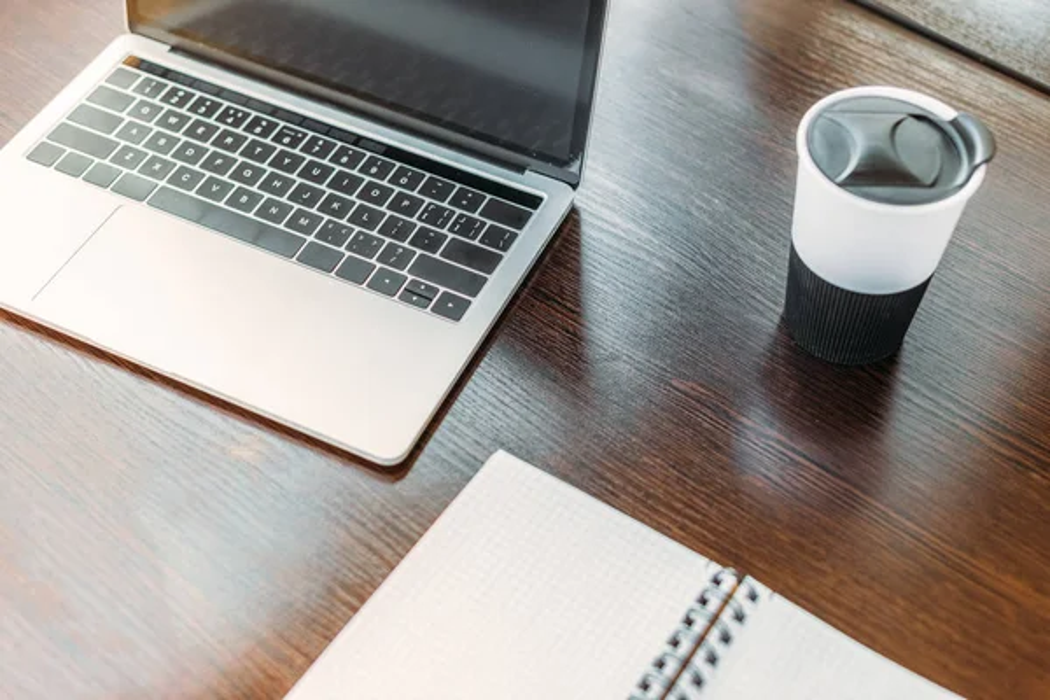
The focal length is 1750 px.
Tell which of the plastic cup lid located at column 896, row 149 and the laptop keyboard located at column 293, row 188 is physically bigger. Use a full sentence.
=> Setting the laptop keyboard located at column 293, row 188 against the plastic cup lid located at column 896, row 149, the bigger one is the laptop keyboard.
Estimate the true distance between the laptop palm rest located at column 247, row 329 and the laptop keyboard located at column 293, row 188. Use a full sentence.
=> Measured point to point, the laptop palm rest located at column 247, row 329 and the laptop keyboard located at column 293, row 188 are 9.9 cm apart.
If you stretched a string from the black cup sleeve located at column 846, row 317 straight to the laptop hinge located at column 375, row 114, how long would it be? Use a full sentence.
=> Between the black cup sleeve located at column 846, row 317 and the laptop hinge located at column 375, row 114, the distance is 30.5 cm.
